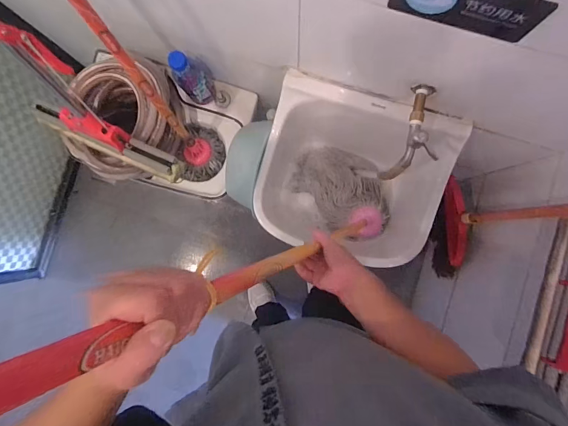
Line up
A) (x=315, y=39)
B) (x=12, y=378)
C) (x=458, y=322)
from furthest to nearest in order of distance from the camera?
1. (x=458, y=322)
2. (x=315, y=39)
3. (x=12, y=378)

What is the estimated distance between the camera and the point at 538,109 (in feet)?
2.195

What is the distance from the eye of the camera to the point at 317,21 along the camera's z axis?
57.3cm

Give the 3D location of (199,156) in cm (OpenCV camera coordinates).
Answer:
(-22.9, -15.3, 95.9)

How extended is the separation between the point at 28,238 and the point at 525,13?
149.4cm

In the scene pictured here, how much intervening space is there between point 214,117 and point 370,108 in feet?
1.412

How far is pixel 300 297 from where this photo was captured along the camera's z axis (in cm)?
124.8

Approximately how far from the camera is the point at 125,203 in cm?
135.4

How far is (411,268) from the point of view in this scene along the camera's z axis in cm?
128.4

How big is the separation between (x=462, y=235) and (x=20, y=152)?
1.338m

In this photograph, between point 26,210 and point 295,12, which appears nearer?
point 295,12

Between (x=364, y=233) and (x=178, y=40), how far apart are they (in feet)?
2.170

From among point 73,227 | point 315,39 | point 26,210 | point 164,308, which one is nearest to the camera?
point 164,308

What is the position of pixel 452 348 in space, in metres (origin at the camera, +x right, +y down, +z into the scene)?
(0.207, 0.167, 0.436)

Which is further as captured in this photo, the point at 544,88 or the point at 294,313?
the point at 294,313

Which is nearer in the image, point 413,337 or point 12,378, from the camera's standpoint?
point 12,378

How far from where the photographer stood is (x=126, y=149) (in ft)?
2.669

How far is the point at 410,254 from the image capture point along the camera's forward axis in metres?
0.827

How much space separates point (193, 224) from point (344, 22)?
0.924 meters

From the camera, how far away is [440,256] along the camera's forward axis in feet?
3.507

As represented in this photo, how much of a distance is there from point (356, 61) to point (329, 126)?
0.347 m

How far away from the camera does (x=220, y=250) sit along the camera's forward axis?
1.267 metres

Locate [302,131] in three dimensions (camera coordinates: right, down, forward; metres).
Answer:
(0.052, -0.232, 1.000)
